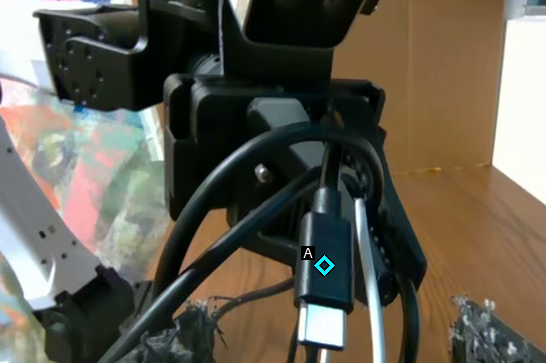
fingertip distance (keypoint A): 0.8 in
